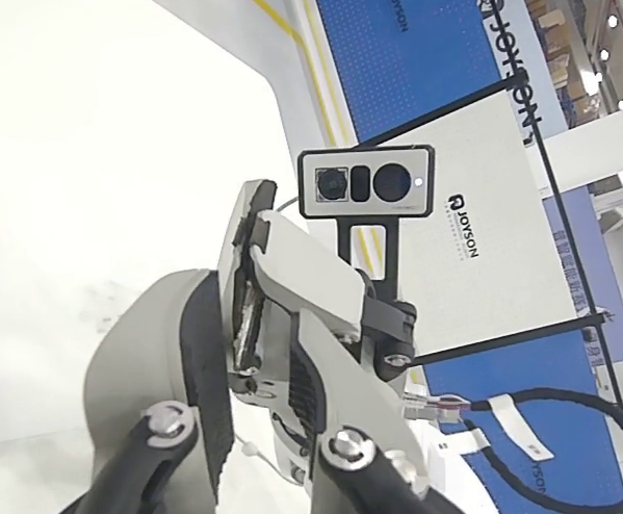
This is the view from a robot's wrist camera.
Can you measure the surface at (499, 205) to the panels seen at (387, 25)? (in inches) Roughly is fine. Straight line: 52 in.
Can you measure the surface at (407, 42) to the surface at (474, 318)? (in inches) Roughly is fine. Straight line: 69 in.
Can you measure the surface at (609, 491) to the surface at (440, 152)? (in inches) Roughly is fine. Straight line: 88 in.
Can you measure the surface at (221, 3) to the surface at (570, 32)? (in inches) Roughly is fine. Straight line: 221 in.
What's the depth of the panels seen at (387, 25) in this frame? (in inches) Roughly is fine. 131 in.
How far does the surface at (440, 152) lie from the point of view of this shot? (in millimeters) I'd say 3215 mm.
